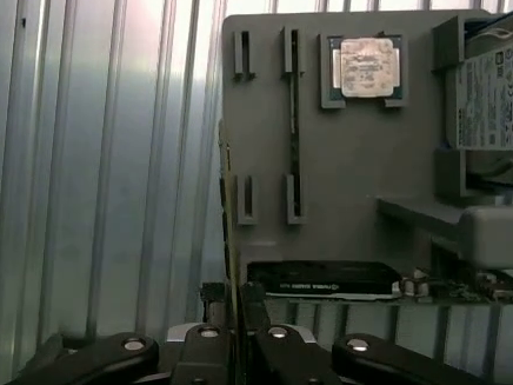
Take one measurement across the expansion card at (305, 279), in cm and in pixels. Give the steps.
Real size ~ 9.7 cm
Endpoints: (247, 278), (402, 282)
Size in pixels = sqrt((402 - 247)**2 + (282 - 278)**2) = 155 px
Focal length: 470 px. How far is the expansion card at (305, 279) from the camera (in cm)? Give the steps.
Distance from the camera = focal length * real size / size in pixels = 470 * 9.7 / 155 = 29.4 cm
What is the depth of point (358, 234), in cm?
35.2
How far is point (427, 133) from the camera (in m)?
0.351
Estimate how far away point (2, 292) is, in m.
0.373
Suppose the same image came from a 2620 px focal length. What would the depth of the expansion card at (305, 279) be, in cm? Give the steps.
Distance from the camera = focal length * real size / size in pixels = 2620 * 9.7 / 155 = 164.0 cm
